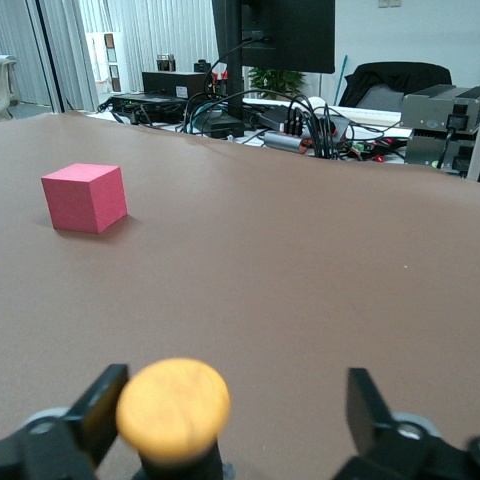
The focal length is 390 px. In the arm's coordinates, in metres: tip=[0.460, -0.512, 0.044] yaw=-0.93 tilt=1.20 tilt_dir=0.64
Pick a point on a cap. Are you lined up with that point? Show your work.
Cap: at (174, 408)
Spot straight below the gripper: (241, 468)
Gap right in the image ≈ -0.018 m
Gap up in the image ≈ -0.034 m (as if seen from straight overhead; perspective puts the point's pixel above the landing spot)
Image right, in the arm's axes = (cos(yaw), sin(yaw)) = (cos(-0.93), sin(-0.93)) = (0.598, -0.802)
Image up, in the arm's axes = (-sin(yaw), cos(yaw)) = (0.802, 0.598)
Move = gap right × image right + gap up × image up = -0.018 × (0.598, -0.802) + (-0.034) × (0.802, 0.598) = (-0.038, -0.006) m
New position = tip + move = (0.460, -0.512) + (-0.038, -0.006) = (0.422, -0.518) m
Distance to move = √((-0.038)² + (-0.006)²) = 0.038 m
Lined up (within 0.02 m)? 0.038 ≥ 0.02, so no
